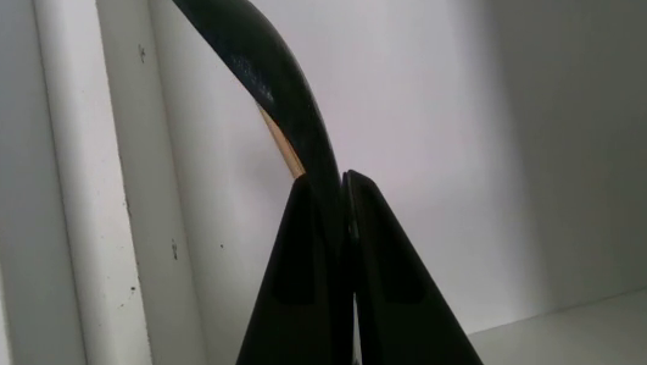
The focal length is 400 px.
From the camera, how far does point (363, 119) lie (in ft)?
0.882

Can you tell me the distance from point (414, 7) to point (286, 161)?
141 mm

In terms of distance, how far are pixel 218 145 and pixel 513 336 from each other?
0.222 m

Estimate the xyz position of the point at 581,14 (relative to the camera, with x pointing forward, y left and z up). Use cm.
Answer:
(29.3, -18.4, 12.0)

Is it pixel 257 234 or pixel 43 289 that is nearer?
pixel 43 289

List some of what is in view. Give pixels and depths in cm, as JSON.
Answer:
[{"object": "black spoon", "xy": [244, 53], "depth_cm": 8.3}]

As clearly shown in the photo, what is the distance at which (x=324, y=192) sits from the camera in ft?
0.305

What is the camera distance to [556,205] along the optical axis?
283 mm

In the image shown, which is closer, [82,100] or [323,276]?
[323,276]

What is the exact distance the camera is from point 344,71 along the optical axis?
26.9cm

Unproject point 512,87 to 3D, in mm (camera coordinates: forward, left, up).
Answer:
(285, -132, 66)

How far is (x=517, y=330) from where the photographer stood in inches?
10.30

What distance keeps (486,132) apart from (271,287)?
0.239 meters

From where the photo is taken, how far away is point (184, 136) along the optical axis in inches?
9.54

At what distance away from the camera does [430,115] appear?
0.276 meters

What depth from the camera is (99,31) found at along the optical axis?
0.396ft

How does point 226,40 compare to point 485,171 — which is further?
point 485,171
